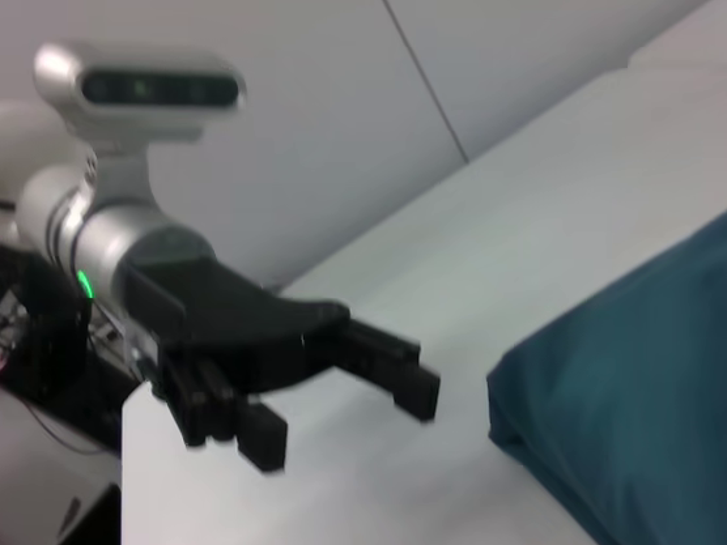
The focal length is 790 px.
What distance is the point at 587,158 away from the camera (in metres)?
0.666

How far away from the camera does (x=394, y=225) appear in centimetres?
79.9

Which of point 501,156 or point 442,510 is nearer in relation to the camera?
point 442,510

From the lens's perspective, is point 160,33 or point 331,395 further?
point 160,33

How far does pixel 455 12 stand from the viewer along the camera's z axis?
831mm

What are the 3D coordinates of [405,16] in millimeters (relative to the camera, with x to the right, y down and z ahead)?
(44, -263, 819)

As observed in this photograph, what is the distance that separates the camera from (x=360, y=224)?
87.5 cm

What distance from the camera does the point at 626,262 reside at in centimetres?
49.1

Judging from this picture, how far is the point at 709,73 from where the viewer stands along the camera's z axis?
26.76 inches

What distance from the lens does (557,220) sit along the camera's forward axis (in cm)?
59.7

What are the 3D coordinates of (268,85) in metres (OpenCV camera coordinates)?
(-0.096, -0.190, 0.809)

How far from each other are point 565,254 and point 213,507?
28.9cm

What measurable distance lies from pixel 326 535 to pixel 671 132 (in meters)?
0.408

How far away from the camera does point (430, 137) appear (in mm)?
868

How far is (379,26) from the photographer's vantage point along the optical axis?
81.6 cm

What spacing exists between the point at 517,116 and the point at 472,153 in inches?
2.50

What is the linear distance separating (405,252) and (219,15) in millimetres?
300

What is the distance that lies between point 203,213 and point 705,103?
48.7cm

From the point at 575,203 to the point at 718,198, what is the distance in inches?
4.81

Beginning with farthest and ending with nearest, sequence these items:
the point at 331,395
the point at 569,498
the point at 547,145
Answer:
the point at 547,145
the point at 331,395
the point at 569,498

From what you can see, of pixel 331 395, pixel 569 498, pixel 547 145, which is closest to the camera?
pixel 569 498

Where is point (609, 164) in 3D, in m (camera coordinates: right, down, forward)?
(0.195, -0.086, 0.633)

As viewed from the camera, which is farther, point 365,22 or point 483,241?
point 365,22
